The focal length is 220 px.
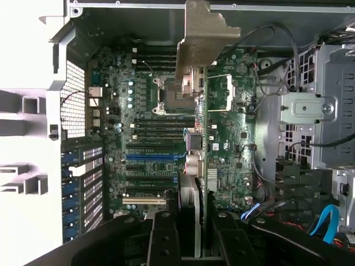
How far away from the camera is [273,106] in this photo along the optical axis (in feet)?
1.39

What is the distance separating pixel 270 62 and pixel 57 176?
0.41 metres

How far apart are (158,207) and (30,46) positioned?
398mm

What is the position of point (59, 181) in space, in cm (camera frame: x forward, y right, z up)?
(26.2, -14.2, -5.6)

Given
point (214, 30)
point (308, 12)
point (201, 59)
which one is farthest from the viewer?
point (308, 12)

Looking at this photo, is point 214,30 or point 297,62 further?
point 297,62

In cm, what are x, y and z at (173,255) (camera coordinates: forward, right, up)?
(7.3, -0.1, -4.0)

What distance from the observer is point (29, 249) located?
43.5cm

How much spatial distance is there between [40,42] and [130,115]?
0.23 metres

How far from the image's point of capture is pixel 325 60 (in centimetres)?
33.3

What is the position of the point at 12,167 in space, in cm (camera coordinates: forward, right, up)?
(40.1, -30.5, -5.8)

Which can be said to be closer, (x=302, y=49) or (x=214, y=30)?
(x=214, y=30)

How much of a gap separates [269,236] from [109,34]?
14.40 inches

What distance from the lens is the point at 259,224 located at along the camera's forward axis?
0.324 ft

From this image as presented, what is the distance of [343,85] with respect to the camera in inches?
13.16

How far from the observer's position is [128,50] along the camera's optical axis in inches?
15.81

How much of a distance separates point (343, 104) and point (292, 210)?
18.3cm

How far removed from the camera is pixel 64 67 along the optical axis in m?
0.27

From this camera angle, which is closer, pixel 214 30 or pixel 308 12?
pixel 214 30

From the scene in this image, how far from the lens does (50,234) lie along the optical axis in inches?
10.45

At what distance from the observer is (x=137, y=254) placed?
9.8cm

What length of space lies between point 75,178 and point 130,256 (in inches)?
9.43

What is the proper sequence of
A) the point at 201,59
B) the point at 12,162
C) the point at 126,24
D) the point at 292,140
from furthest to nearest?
the point at 12,162, the point at 292,140, the point at 126,24, the point at 201,59
